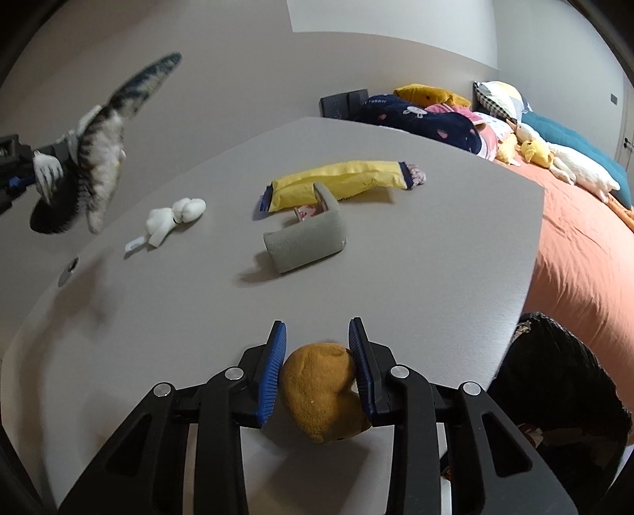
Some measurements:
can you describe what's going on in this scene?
a gripper with blue pads is holding a brownish-yellow lumpy thing over a pale grey table with a few small objects on it. another gripper on the left has something grey, black and white in its grasp. behind the table there's a bed with orange-pink bedding and a pile of cushions and soft toys, plus a bin with a black bag nearby.
From this vantage point, how far off is the large grey rounded desk at x=416, y=253 (cm)? Number only.
16.9
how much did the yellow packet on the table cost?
i can't tell what it cost from a photo.
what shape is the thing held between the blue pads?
roundish and lumpy
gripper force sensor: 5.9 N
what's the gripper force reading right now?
the gripper force sensor reads 5.9 N.
